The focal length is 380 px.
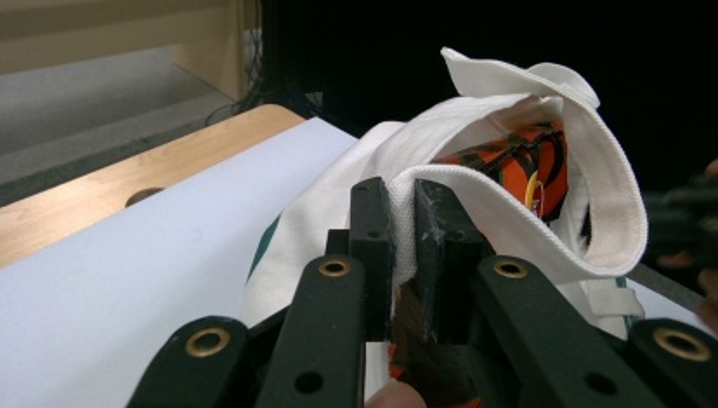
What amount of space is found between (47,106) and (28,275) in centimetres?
177.9

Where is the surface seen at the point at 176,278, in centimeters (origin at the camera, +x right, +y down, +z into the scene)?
(-14.9, 6.1, 30.6)

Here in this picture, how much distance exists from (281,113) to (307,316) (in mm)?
533

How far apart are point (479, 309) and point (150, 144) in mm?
1722

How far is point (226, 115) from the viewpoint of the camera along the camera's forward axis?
1.773 meters

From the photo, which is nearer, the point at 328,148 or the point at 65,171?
the point at 328,148

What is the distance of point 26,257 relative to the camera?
0.300 metres

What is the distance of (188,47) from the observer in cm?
195.3

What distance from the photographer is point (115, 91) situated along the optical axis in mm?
1785

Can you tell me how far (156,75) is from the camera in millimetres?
1957

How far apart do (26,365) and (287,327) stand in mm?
287

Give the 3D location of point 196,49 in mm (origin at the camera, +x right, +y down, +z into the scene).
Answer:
(-827, -787, 1915)

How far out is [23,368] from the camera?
0.794 feet

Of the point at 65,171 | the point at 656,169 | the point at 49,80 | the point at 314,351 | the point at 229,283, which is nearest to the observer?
the point at 314,351

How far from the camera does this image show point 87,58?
128.8 cm

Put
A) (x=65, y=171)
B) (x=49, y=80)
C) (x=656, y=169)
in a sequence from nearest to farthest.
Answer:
1. (x=656, y=169)
2. (x=65, y=171)
3. (x=49, y=80)

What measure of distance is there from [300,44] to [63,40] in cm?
77.4

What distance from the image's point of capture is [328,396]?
0.049 metres

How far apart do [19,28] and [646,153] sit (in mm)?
1751

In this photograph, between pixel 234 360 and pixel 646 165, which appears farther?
pixel 646 165

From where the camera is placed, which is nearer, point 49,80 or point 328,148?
point 328,148

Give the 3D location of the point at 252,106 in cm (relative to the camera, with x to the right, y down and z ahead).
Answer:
(-43.3, -39.4, 152.8)

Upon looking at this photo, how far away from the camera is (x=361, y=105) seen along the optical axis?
1431 millimetres
